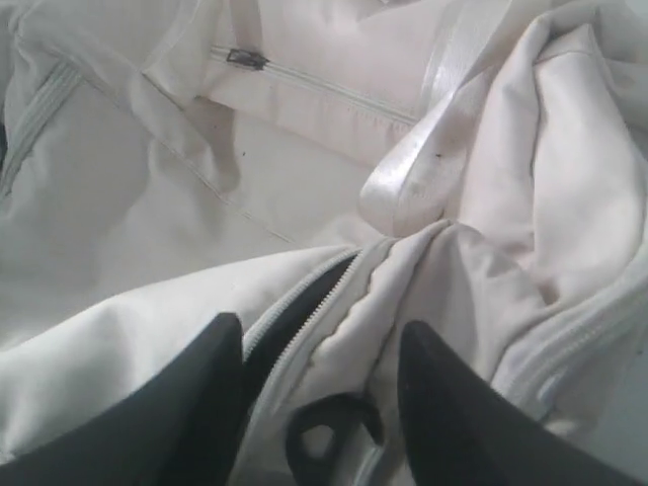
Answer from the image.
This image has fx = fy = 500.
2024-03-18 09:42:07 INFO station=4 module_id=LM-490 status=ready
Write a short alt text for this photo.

A close view of crumpled pale fabric with zips and a shiny strap, with dark gripper fingers at the bottom edge.

Depth of the spot at (499, 418) from the viewer, in mm? Roughly is fine. Digits only.

78

Say whether the spot at (232, 347) is located less than 47 mm from the camera that shot this. True or false?

False.

The bag @ (122, 203) is how far from the camera, in mm? Roughly is fine. Digits only.

378

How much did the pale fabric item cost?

The photo doesn't show what it cost, so I can't tell.

Camera distance of the spot at (368, 137), in mm? Roughly is fine. Digits only.

311

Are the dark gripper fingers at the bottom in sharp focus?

No, they look blurry.

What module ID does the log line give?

LM-490

